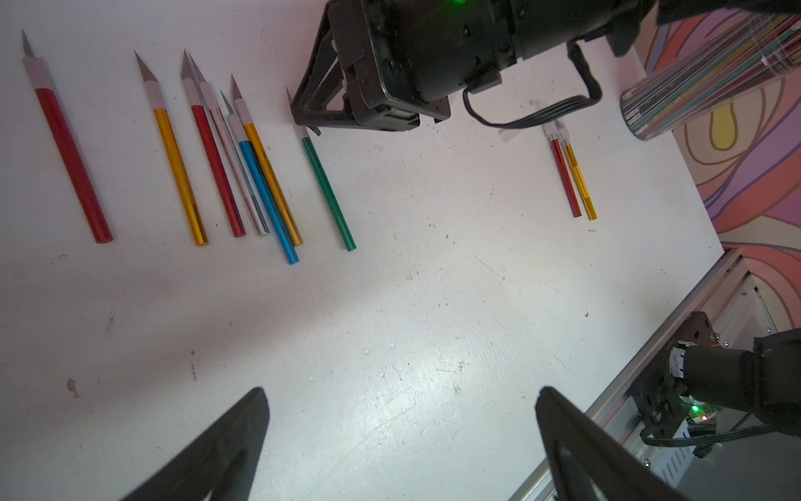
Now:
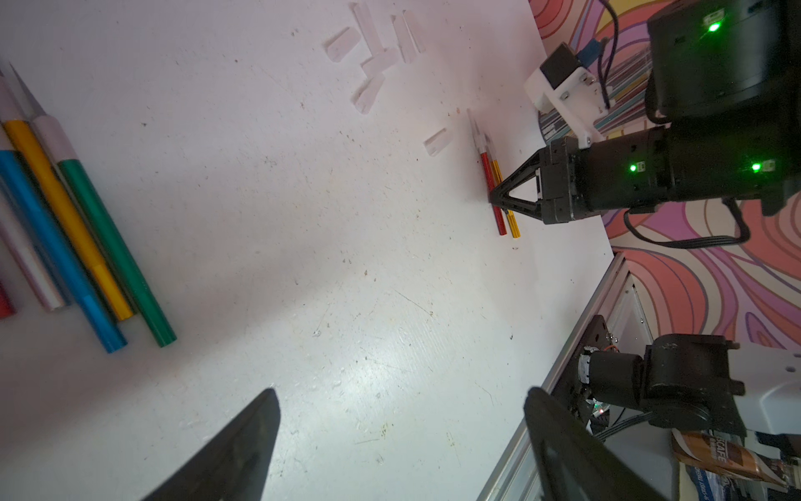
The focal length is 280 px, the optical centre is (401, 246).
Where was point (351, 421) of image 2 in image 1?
[434, 351]
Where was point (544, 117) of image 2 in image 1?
[627, 103]
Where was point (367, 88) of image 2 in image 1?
hidden
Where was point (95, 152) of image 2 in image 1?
[281, 143]
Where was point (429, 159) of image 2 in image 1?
[502, 145]
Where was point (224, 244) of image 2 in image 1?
[349, 205]
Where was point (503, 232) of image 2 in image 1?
[578, 214]
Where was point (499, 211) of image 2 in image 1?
[573, 193]
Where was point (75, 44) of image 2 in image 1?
[272, 79]
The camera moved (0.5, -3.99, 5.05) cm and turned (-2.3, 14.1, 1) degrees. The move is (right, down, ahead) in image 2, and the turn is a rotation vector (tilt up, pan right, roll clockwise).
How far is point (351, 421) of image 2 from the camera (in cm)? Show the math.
In image 1: (434, 351)
Lens distortion: small, but non-square pixels can throw off triangulation
Depth by eye ≈ 19.7 cm
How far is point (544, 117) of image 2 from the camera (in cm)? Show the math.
In image 1: (627, 103)
Lens distortion: small, but non-square pixels can throw off triangulation
Depth by eye ≈ 43.5 cm
